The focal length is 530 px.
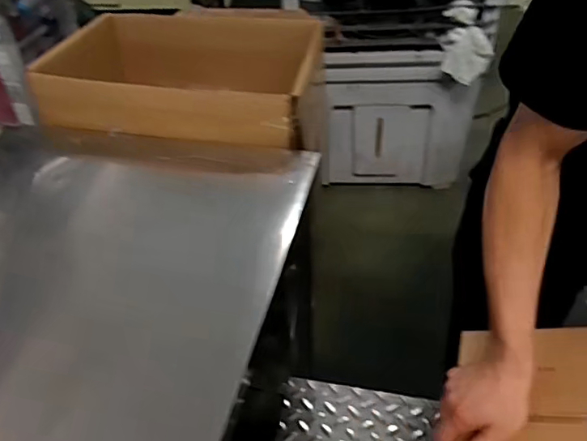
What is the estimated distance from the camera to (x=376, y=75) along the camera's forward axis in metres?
1.842

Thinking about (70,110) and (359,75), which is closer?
(70,110)

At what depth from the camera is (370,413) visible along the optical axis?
3.071 ft

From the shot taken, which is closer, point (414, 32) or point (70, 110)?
point (70, 110)

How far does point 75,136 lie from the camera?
1.033 m

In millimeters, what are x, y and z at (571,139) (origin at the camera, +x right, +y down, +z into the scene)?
(276, -81, 548)

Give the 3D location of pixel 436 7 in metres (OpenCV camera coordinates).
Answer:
(0.445, -0.665, 1.682)

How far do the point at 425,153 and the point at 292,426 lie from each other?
53.90 inches

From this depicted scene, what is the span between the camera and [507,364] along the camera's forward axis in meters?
0.600

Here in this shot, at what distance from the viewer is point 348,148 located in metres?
2.057

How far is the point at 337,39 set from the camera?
1764mm

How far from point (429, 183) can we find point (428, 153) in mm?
138

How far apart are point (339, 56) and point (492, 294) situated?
4.402ft

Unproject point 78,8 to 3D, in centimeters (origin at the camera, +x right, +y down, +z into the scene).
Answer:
(-75.6, -74.7, 180.2)

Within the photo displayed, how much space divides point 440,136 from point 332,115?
0.403m

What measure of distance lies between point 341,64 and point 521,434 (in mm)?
1447

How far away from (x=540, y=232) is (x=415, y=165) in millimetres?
1515

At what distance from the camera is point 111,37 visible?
1.254 metres

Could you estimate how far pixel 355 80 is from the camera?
185.3 cm

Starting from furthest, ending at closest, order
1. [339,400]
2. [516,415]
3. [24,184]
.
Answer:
[24,184]
[339,400]
[516,415]

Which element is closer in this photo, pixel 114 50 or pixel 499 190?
pixel 499 190

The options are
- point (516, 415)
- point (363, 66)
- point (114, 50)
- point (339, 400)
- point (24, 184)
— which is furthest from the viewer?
point (363, 66)

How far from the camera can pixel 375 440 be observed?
90.5 cm
